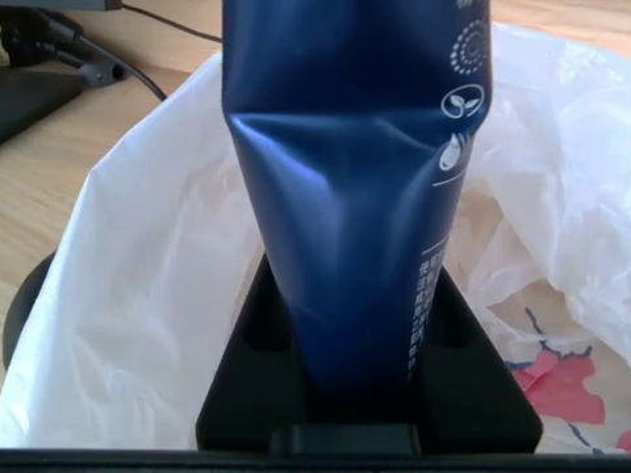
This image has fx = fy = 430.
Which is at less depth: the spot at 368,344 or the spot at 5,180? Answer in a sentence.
Pretty sure it's the spot at 368,344.
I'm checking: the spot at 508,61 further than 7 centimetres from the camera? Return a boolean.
True
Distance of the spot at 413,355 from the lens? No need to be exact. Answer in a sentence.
The camera is 7 centimetres from the spot at 413,355.
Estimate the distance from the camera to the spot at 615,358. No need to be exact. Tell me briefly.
Close to 19 centimetres.
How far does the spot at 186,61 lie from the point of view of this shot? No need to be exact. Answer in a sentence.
Its depth is about 41 centimetres.
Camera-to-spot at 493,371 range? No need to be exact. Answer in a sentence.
The depth is 8 centimetres.
